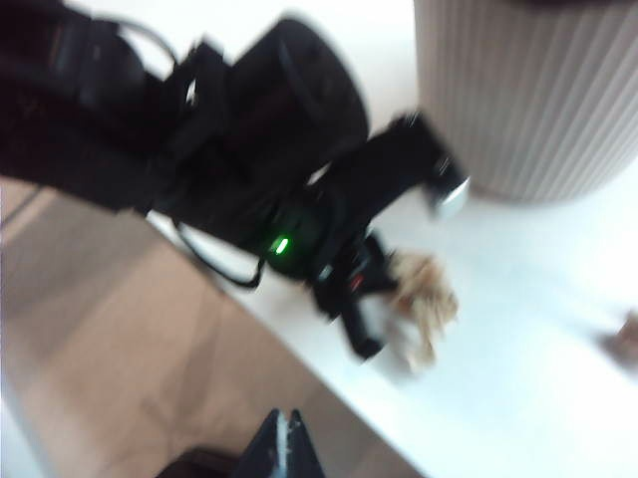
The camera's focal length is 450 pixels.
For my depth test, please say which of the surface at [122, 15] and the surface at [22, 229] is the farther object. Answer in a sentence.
Of the two, the surface at [122, 15] and the surface at [22, 229], the farther is the surface at [22, 229].
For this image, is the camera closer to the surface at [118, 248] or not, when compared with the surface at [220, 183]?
no
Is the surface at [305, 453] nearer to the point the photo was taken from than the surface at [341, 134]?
yes
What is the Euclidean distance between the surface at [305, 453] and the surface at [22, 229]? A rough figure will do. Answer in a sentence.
The distance of the surface at [305, 453] from the surface at [22, 229] is about 1681 mm.
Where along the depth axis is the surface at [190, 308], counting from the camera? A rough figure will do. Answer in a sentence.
Looking through the camera, the surface at [190, 308] is about 1239 mm away.
